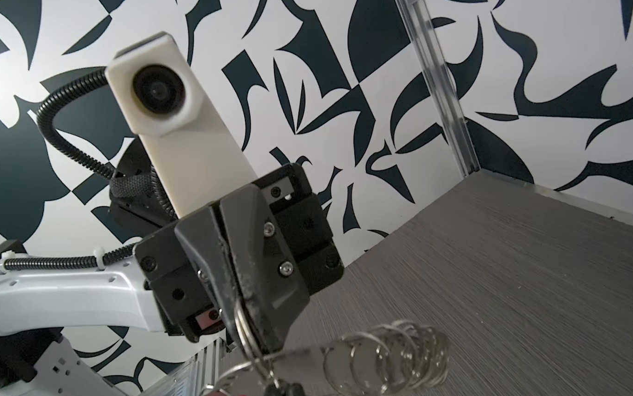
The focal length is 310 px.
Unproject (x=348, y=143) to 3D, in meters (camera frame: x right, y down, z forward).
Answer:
(0.064, -0.109, 0.704)

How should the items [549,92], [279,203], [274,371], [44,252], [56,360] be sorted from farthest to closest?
1. [44,252]
2. [549,92]
3. [56,360]
4. [279,203]
5. [274,371]

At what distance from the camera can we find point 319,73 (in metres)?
0.64

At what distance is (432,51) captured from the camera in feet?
2.21

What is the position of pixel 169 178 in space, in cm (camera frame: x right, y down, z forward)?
(-7.6, -0.9, 15.3)

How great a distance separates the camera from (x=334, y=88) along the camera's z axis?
0.66 metres

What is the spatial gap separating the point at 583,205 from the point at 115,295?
2.260 feet

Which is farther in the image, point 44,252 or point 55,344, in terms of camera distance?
point 44,252

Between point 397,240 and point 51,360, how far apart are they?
61.0 centimetres

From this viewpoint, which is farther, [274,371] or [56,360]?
[56,360]

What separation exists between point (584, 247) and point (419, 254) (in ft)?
0.78

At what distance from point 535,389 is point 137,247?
442 millimetres

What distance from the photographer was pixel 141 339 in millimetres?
698

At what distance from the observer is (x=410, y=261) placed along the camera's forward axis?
62.0 cm

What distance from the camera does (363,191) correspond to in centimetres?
74.8

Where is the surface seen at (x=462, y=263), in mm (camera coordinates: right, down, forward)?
(247, 108, 552)

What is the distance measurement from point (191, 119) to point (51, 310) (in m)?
0.27

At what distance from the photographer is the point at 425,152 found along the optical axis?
762mm

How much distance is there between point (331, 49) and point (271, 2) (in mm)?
135

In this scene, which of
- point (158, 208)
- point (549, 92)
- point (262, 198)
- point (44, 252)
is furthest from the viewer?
point (44, 252)

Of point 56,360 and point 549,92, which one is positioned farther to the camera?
point 549,92

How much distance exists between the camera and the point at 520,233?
21.39 inches

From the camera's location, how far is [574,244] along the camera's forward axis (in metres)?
0.48
